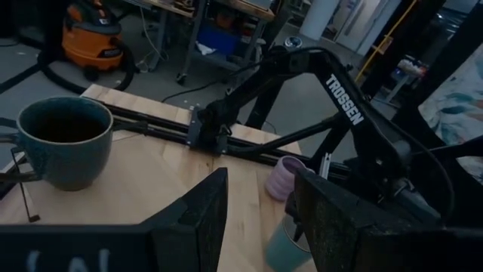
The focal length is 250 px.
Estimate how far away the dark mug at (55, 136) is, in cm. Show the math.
Real size ≈ 11.6 cm
Endpoints: (51, 183), (59, 97)
Apparent size = √((59 - 51)² + (183 - 97)²) = 86 px
Distance = focal length · real size / apparent size = 250 · 11.6 / 86 = 33.7 cm
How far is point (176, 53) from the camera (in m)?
3.266
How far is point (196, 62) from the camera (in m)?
3.256
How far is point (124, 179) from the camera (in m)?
0.402
